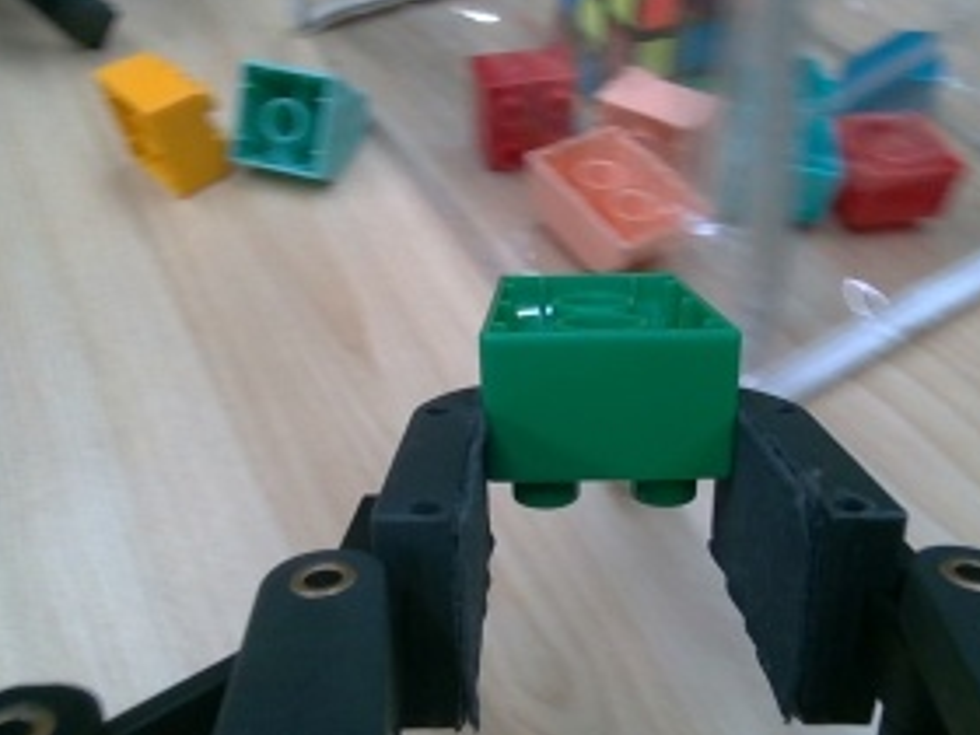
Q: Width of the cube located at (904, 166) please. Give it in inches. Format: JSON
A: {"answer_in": 1.3}
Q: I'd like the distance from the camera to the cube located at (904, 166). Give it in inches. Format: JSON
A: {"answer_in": 9.0}
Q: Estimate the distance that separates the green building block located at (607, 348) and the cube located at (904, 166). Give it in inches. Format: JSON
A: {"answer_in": 7.2}
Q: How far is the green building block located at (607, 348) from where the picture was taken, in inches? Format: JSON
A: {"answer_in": 3.6}
